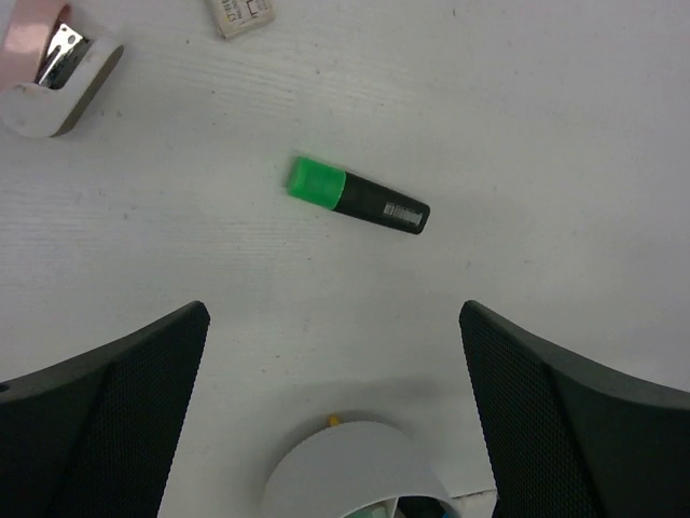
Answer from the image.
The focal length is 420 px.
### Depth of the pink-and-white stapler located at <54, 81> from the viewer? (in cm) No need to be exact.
20

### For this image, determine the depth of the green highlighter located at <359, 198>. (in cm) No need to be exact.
28

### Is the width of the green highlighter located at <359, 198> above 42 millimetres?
Nope

